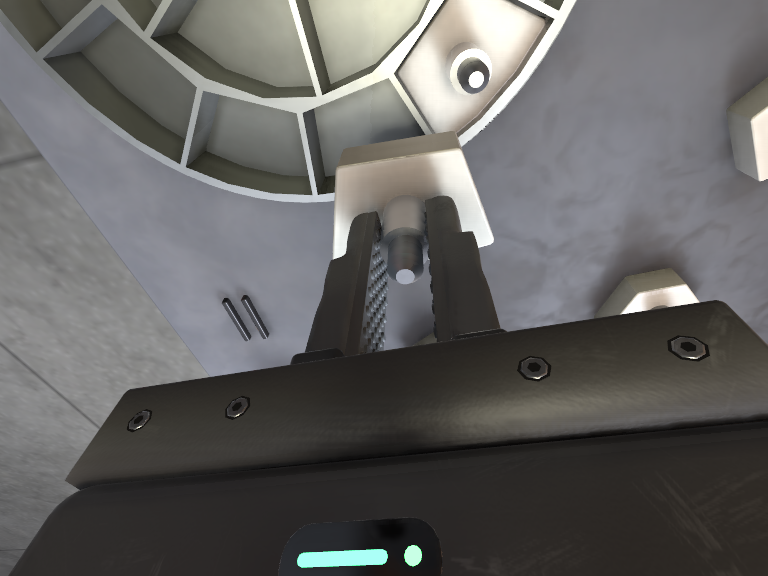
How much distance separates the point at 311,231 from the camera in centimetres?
28.8

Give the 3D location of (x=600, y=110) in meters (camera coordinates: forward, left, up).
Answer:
(0.229, -0.129, 0.106)

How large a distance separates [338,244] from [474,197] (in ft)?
0.195

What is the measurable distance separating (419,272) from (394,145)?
2.32 inches

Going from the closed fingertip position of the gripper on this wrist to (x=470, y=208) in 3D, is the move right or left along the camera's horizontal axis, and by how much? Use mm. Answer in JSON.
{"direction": "right", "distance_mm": 25}

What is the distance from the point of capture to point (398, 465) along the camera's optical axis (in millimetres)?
52

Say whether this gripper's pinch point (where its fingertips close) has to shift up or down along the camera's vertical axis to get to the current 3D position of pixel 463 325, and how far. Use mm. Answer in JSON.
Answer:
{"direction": "down", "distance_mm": 32}

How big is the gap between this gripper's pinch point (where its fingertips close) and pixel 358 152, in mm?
36

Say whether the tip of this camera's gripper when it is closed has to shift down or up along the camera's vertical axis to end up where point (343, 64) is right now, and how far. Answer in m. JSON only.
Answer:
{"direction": "up", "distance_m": 0.098}

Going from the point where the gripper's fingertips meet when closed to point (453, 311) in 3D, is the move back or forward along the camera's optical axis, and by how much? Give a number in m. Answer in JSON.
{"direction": "back", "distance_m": 0.061}

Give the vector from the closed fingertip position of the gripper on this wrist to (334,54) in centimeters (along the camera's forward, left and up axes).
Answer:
(5.6, 3.6, 10.2)

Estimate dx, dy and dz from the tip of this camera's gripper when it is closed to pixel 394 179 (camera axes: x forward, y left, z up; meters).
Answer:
(-0.005, 0.005, 0.017)

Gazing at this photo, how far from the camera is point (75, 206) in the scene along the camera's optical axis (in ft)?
4.088

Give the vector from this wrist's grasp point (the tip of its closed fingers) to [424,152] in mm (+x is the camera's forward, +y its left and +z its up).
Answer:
(-11, -6, 25)

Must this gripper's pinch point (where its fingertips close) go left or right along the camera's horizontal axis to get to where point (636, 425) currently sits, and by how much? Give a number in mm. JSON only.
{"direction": "right", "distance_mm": 23}

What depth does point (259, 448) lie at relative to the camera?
6.0 centimetres

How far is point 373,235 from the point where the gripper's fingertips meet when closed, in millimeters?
23

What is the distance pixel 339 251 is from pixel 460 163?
62mm

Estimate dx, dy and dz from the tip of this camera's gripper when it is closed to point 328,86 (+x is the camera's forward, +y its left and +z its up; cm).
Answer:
(5.9, 3.9, 8.6)

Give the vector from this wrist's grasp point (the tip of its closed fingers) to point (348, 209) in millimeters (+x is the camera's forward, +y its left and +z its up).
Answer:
(4, 23, 8)
